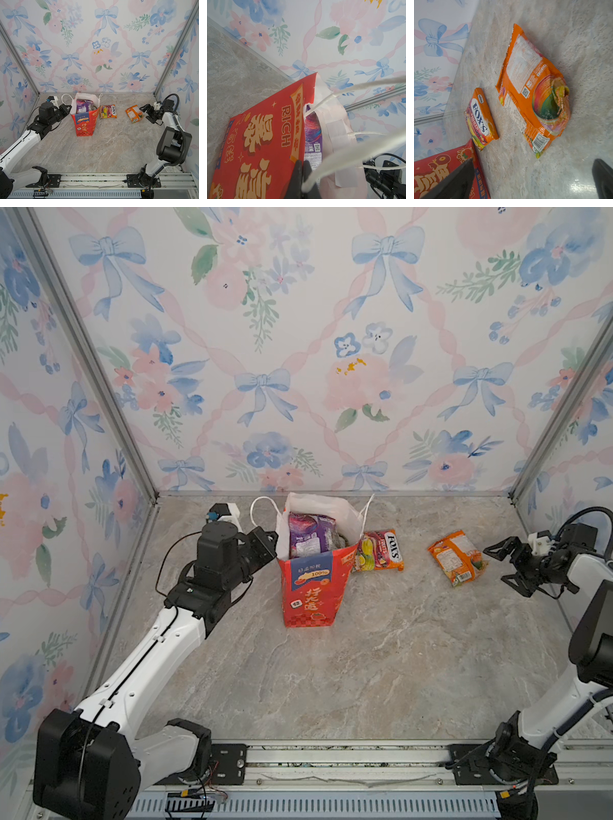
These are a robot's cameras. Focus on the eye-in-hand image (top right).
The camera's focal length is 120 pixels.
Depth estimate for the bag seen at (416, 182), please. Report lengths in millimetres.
approximately 343 millimeters

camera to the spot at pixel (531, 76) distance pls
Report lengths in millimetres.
approximately 158 millimeters

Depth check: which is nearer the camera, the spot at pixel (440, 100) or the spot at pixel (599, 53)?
the spot at pixel (599, 53)

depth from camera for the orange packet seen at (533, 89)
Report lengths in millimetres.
approximately 156 millimeters

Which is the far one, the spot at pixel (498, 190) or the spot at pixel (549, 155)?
the spot at pixel (498, 190)

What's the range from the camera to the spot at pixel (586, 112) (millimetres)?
approximately 135 millimeters

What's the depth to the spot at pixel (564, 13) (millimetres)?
approximately 140 millimeters

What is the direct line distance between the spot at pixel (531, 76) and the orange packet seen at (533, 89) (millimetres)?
approximately 16 millimeters

